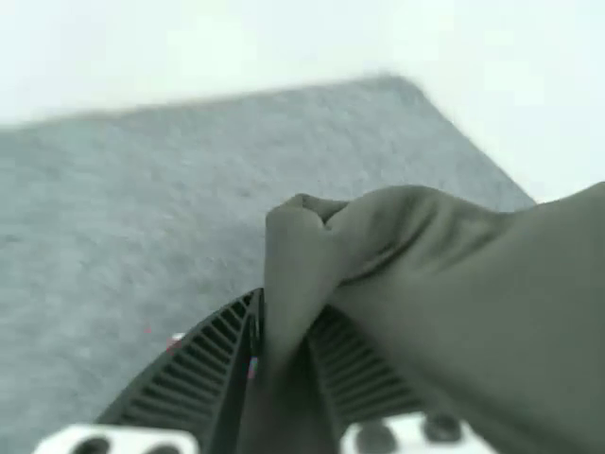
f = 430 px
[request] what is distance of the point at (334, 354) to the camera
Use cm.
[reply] Around 10.1 centimeters.
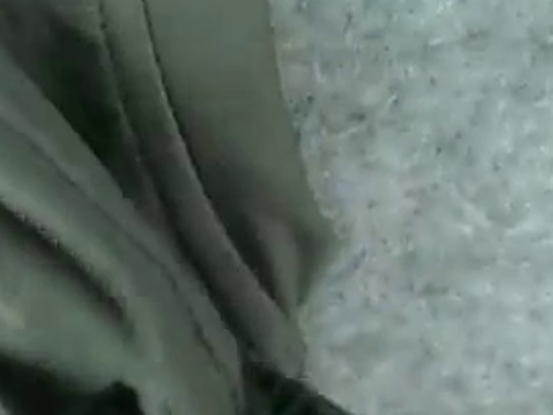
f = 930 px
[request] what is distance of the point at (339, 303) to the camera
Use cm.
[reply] Around 16.0 centimeters.
